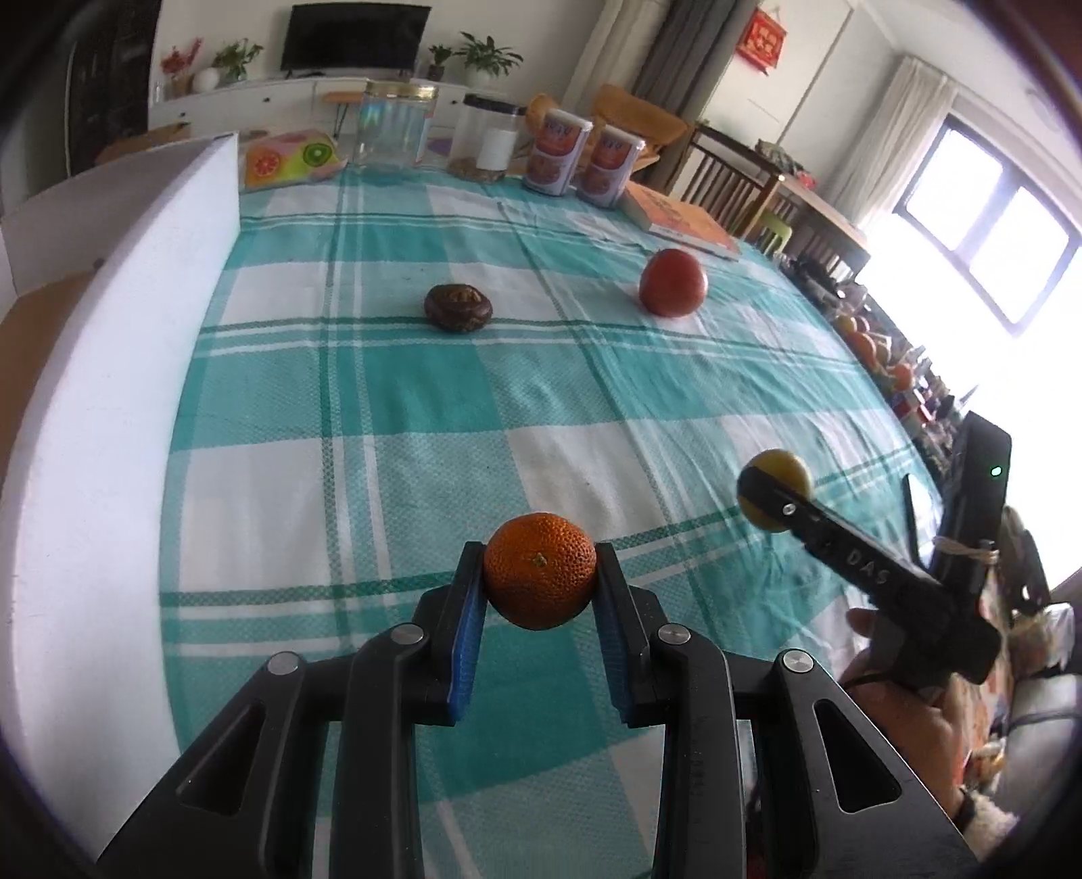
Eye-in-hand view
Question: What's the length of the vector from the small orange at (539, 580) to the dark lid at (493, 104)? Say it as you would aloud.
Answer: Fifty-three centimetres.

Question: Looking at this photo, is the fruit-printed pack at (288, 157) or the dark lid at (493, 104) farther from where the picture was taken?
Answer: The dark lid.

Question: Measure the width of the small orange at (539, 580) from the image. Say it as you would aloud.
Answer: Three centimetres.

Question: Give the depth of the small orange at (539, 580) relative to the camera. Say it as you would aloud.
Answer: Ten centimetres.

Question: Tell me the distance from the viewpoint to the checked tablecloth at (420, 433). Say it as you would aloud.
Answer: Twenty-one centimetres.

